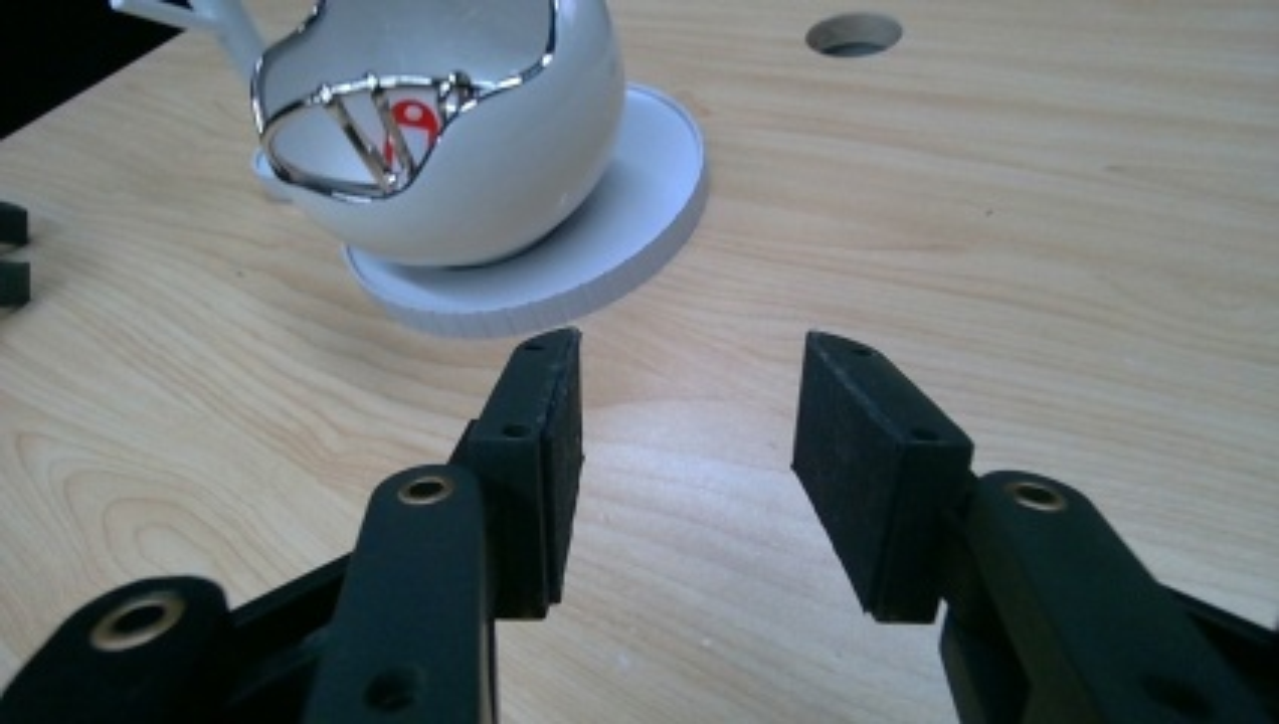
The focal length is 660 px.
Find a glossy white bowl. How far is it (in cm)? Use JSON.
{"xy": [508, 173], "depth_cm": 20.9}
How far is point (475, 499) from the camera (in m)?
0.069
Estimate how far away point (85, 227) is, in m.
0.372
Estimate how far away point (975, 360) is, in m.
0.213
